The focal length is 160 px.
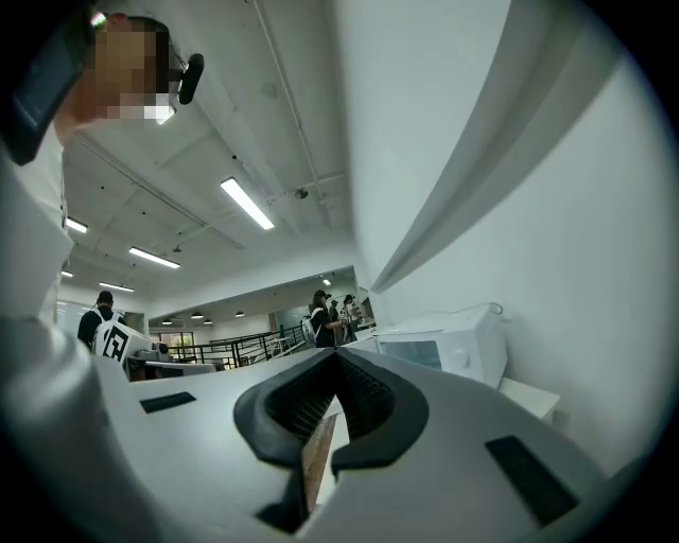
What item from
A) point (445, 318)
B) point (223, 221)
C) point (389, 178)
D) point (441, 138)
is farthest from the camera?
point (223, 221)

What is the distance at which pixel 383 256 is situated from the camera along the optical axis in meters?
1.561

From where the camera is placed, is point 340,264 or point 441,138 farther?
point 340,264

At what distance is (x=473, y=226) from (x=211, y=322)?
718.4 cm

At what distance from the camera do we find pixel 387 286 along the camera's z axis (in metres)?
2.427

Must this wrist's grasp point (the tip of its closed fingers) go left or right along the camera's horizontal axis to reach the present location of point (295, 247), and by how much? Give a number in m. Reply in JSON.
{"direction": "left", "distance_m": 1.084}

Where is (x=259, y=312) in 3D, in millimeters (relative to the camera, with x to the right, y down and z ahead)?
(-2662, 1412, 4939)

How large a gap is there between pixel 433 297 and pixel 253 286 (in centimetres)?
394.3

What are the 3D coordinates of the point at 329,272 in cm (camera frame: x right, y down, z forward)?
(-22.7, 4.5, 370.8)

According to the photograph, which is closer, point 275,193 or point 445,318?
point 445,318

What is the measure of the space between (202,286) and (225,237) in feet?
5.928

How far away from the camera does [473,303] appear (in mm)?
644

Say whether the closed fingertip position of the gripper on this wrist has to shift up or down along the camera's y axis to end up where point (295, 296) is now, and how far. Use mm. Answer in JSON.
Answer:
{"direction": "down", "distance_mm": 798}

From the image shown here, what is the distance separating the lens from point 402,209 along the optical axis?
0.834 meters

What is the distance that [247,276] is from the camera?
3.831 metres

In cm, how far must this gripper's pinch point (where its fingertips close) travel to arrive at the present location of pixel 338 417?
63.0

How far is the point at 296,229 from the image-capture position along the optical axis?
12.105 feet

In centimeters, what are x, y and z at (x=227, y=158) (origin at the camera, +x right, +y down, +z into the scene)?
(-159.9, -160.3, 174.4)

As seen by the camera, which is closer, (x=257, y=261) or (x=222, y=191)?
(x=222, y=191)

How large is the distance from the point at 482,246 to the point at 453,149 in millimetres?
400

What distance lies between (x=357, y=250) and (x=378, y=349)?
319.1cm

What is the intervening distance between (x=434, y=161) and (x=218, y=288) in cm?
503.4

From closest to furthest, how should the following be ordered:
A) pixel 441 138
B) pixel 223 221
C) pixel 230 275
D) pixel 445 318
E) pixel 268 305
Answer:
pixel 441 138 → pixel 445 318 → pixel 223 221 → pixel 230 275 → pixel 268 305

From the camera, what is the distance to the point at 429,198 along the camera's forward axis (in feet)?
1.882

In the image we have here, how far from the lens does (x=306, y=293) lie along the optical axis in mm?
5043

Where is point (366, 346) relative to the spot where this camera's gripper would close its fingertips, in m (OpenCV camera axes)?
(0.126, 0.277, 0.544)

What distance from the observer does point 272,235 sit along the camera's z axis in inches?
157.93
